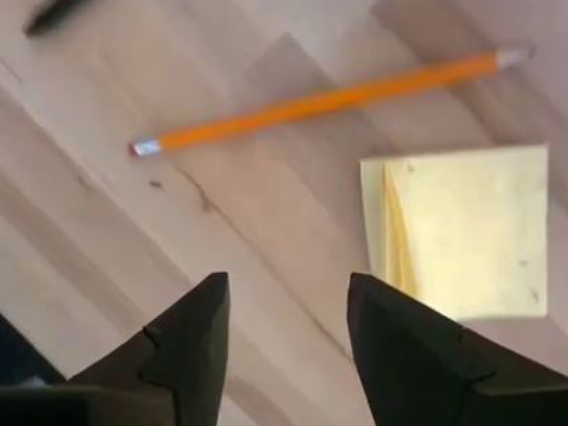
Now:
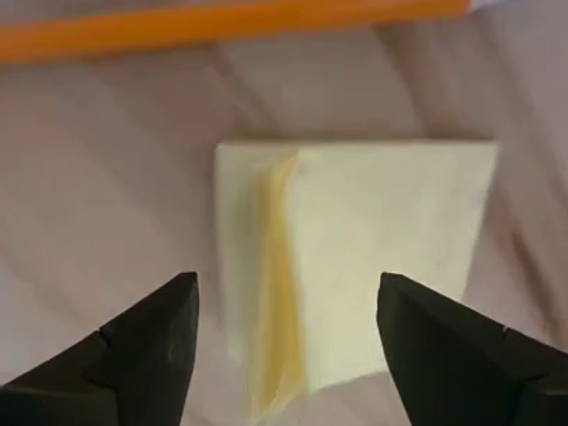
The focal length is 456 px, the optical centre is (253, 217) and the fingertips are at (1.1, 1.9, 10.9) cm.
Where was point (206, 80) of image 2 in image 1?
[351, 124]
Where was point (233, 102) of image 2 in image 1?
[367, 135]
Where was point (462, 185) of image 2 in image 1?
[527, 176]
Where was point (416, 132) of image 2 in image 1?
[485, 142]
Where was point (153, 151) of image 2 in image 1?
[325, 167]
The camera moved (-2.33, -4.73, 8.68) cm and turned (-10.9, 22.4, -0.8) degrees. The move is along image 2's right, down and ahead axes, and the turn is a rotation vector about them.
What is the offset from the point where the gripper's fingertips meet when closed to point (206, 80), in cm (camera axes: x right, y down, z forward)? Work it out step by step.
In image 1: (351, 124)
Lens distortion: small
With the camera's turn undone = (351, 124) rotated by (10.9, -22.4, 0.8) degrees = (172, 29)
Parallax in y = 29 − 80 = -51 px
Pixels from centre = 29 − 217 = -188 px
Depth = (focal length × move down − pixels from centre × move ahead) ÷ parallax = (456 × (-4.73) − (-188) × 8.68) ÷ (-51) = (-2156.88 − (-1631.84)) ÷ (-51) = -525.04 ÷ (-51) = 10.3 cm
Right of the camera = (x − centre x) × depth ÷ focal length = (206 − 253) × 10.3 ÷ 456 = -1.1 cm
Down from the camera = (y − centre y) × depth ÷ focal length = (80 − 217) × 10.3 ÷ 456 = -3.1 cm
From the fingertips = (right, down, depth) − fingertips = (-1.1, -3.1, 10.3) − (1.1, 1.9, 10.9) = (-2.2, -5.0, -0.6) cm
Between the fingers? no
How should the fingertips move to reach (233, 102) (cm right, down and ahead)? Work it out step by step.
In image 1: (367, 135)
Lens distortion: small
With the camera's turn undone = (367, 135) rotated by (10.9, -22.4, 0.8) degrees = (188, 43)
Parallax in y = 43 − 102 = -59 px
Pixels from centre = 43 − 217 = -174 px
Depth = (focal length × move down − pixels from centre × move ahead) ÷ parallax = (456 × (-4.73) − (-174) × 8.68) ÷ (-59) = (-2156.88 − (-1510.32)) ÷ (-59) = -646.56 ÷ (-59) = 11.0 cm
Right of the camera = (x − centre x) × depth ÷ focal length = (233 − 253) × 11.0 ÷ 456 = -0.5 cm
Down from the camera = (y − centre y) × depth ÷ focal length = (102 − 217) × 11.0 ÷ 456 = -2.8 cm
From the fingertips = (right, down, depth) − fingertips = (-0.5, -2.8, 11.0) − (1.1, 1.9, 10.9) = (-1.6, -4.7, 0.1) cm
Between the fingers? no
